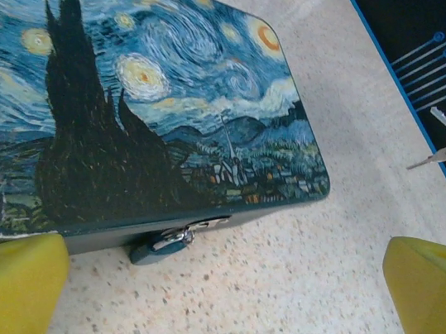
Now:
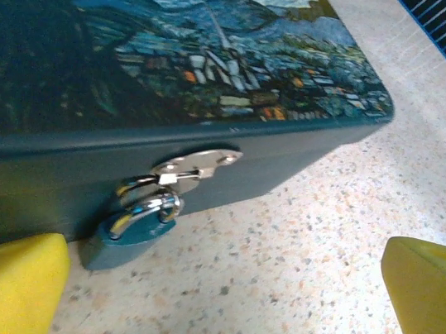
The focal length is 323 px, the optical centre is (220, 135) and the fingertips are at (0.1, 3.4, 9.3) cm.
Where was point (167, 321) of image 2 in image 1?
[170, 290]
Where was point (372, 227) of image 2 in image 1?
[315, 249]
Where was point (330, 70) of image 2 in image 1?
[292, 165]
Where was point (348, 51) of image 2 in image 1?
[308, 147]
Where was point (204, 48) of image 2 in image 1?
[221, 159]
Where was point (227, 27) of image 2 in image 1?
[234, 142]
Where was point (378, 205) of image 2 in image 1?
[322, 233]
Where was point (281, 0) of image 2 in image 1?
[270, 112]
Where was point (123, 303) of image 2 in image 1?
[146, 275]
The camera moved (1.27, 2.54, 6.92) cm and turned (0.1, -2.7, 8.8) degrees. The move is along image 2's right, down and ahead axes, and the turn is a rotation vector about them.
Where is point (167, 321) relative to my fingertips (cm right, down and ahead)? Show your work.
Same point in image 1: (170, 290)
Lens distortion: small
Corrected for the turn = (170, 290) rotated by (-0.1, 2.7, -8.8) degrees = (210, 295)
Parallax in x = 210 - 167 = 43 px
Pixels from centre = 210 - 220 = -10 px
Depth = (focal length * move right - pixels from centre * move ahead) / parallax = (323 * 1.27 - (-10) * 6.92) / 43 = (410.21 - (-69.2)) / 43 = 479.41 / 43 = 11.1 cm
Right of the camera = (x - centre x) * depth / focal length = (167 - 220) * 11.1 / 323 = -1.8 cm
Down from the camera = (y - centre y) * depth / focal length = (321 - 135) * 11.1 / 323 = 6.4 cm
From the fingertips = (right, down, depth) - fingertips = (-1.8, 6.4, 11.1) - (0.1, 3.4, 9.3) = (-1.9, 3.0, 1.8) cm
Would closing now pinch that exact spot? no
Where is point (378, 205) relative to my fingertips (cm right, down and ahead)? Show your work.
Same point in image 1: (322, 233)
Lens distortion: small
Corrected for the turn = (322, 233) rotated by (-0.1, 2.7, -8.8) degrees = (353, 217)
Parallax in x = 353 - 378 = -25 px
Pixels from centre = 353 - 220 = 133 px
Depth = (focal length * move right - pixels from centre * move ahead) / parallax = (323 * 1.27 - 133 * 6.92) / (-25) = (410.21 - 920.36) / (-25) = -510.15 / (-25) = 20.4 cm
Right of the camera = (x - centre x) * depth / focal length = (378 - 220) * 20.4 / 323 = 10.0 cm
Down from the camera = (y - centre y) * depth / focal length = (205 - 135) * 20.4 / 323 = 4.4 cm
From the fingertips = (right, down, depth) - fingertips = (10.0, 4.4, 20.4) - (0.1, 3.4, 9.3) = (9.9, 1.0, 11.1) cm
Would closing now pinch that exact spot? no
